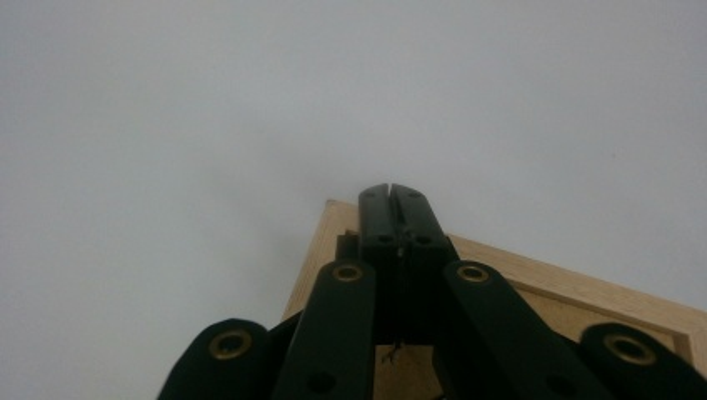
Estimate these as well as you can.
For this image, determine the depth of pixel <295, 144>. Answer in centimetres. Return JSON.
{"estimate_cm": 16.2}
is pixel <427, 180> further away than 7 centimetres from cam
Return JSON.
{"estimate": true}
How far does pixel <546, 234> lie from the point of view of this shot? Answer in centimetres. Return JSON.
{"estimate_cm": 15.1}
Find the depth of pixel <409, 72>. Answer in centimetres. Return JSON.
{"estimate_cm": 19.0}
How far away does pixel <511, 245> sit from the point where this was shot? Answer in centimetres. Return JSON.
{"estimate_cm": 14.7}
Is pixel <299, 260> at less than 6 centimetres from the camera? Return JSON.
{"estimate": false}
